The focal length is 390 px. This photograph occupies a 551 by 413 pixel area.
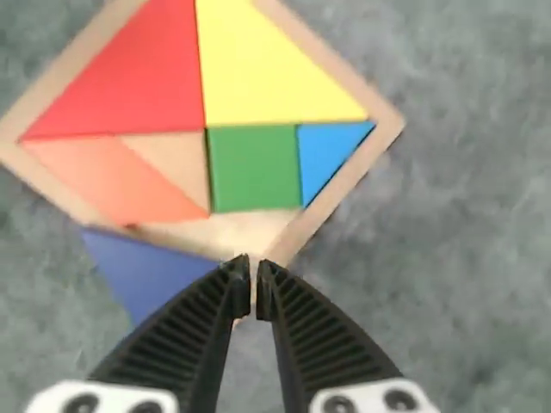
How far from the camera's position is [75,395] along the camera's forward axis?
0.071 metres

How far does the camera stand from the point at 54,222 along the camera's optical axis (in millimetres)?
160

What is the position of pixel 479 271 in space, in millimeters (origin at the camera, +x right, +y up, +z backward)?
(100, -33, -188)

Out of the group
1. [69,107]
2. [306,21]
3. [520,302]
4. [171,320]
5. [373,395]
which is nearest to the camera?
[373,395]

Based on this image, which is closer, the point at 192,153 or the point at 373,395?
the point at 373,395

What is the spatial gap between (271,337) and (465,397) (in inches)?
3.96

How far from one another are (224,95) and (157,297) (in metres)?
0.085

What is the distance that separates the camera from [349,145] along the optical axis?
0.166m

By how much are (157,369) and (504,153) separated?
0.590ft

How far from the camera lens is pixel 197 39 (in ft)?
0.501

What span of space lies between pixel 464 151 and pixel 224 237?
0.118m

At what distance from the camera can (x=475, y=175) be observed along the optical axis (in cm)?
18.4

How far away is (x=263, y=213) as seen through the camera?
0.169 m

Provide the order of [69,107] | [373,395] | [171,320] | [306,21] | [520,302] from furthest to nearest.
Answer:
[520,302]
[306,21]
[69,107]
[171,320]
[373,395]

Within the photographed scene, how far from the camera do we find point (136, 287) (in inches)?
6.11

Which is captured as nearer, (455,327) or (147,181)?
(147,181)

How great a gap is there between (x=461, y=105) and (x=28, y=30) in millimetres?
188

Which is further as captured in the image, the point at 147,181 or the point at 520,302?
the point at 520,302

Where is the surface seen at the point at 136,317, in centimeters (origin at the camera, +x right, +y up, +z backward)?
(-5.4, -4.6, -15.7)

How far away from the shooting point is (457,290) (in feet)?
0.614

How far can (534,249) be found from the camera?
0.191m

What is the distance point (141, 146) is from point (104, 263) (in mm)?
48

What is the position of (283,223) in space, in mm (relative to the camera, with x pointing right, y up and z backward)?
(6, -9, -170)
